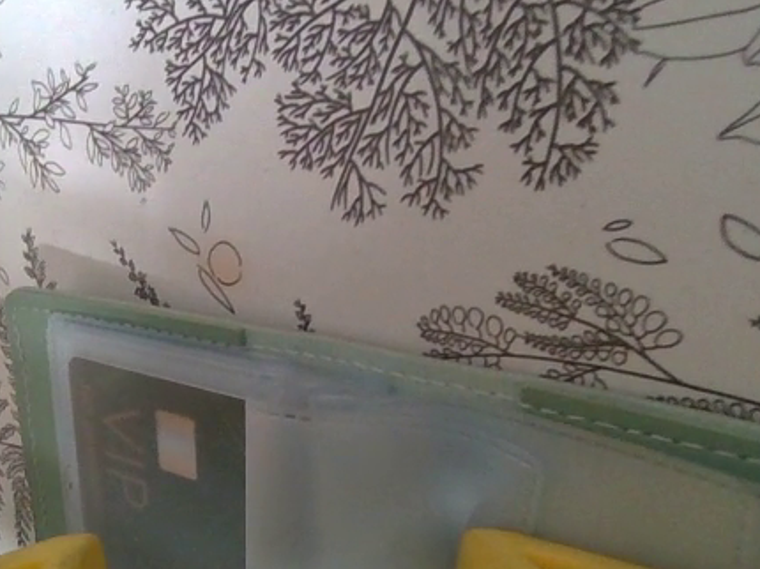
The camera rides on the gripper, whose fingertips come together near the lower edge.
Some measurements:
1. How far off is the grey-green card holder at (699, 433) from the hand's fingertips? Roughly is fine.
53 mm
